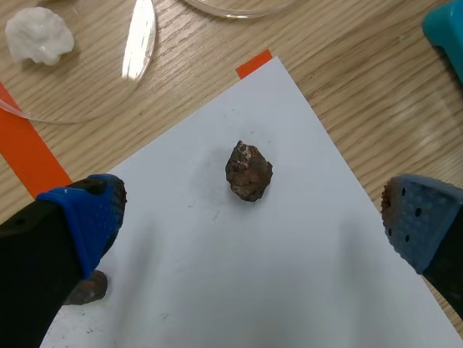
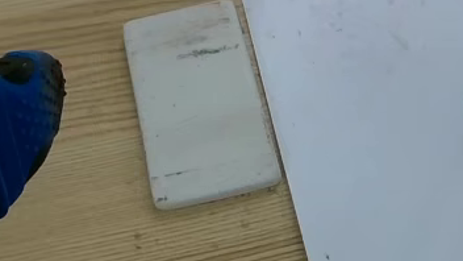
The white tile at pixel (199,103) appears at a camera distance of 26.1 centimetres.
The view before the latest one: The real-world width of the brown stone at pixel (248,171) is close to 2.2 centimetres.
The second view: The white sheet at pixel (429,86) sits 27.0 centimetres from the camera.
